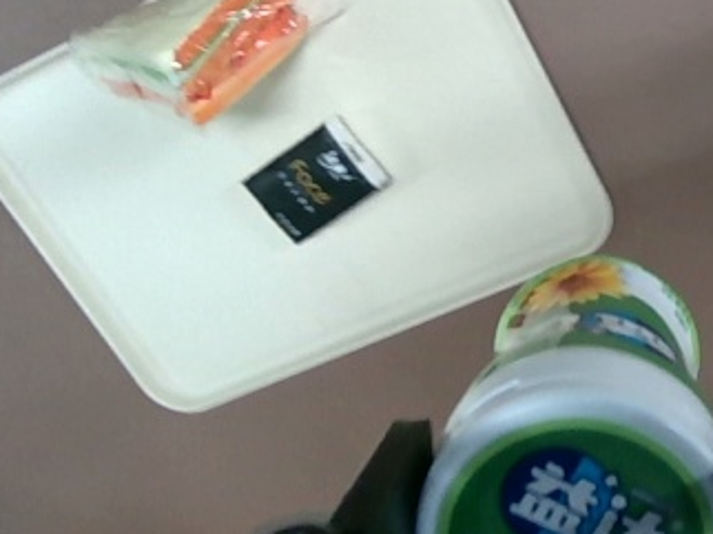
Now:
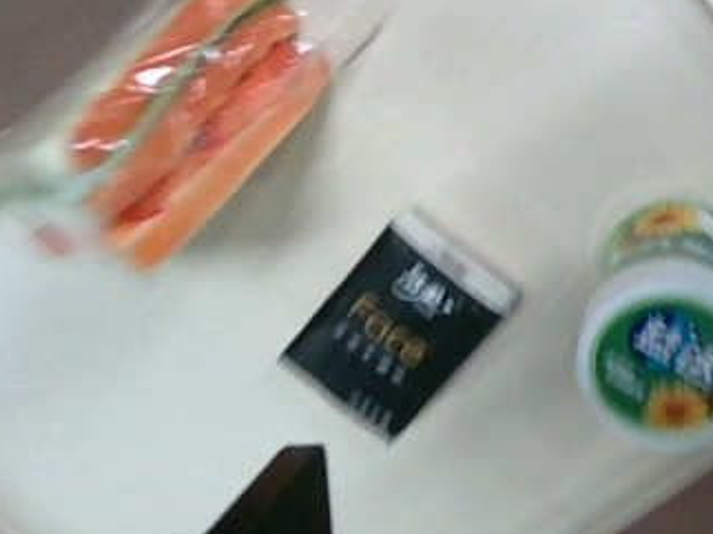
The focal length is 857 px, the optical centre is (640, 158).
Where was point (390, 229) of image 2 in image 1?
[323, 126]
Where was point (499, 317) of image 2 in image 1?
[375, 189]
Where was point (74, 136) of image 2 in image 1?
[178, 51]
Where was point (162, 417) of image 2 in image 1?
[156, 200]
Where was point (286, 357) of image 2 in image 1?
[244, 185]
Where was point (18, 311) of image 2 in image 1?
[81, 116]
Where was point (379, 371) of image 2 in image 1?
[300, 201]
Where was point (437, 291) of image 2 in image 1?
[342, 167]
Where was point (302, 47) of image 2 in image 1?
[295, 13]
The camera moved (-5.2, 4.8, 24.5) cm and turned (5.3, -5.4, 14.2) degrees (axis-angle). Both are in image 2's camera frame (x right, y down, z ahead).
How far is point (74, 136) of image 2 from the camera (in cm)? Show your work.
In image 1: (178, 51)
Lens distortion: too large to triangulate
Depth by eye ~ 22.4 cm
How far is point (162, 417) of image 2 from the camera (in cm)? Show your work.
In image 1: (156, 200)
Lens distortion: small
Corrected for the turn = (156, 200) rotated by (-5.3, 5.4, -14.2) degrees = (284, 380)
Parallax in x = 284 - 162 = 122 px
Pixels from centre = 284 - 640 = -356 px
Depth = (focal length * move right - pixels from centre * move ahead) / parallax = (857 * (-5.2) - (-356) * 24.5) / 122 = (-4456.4 - (-8722)) / 122 = 4265.6 / 122 = 35.0 cm
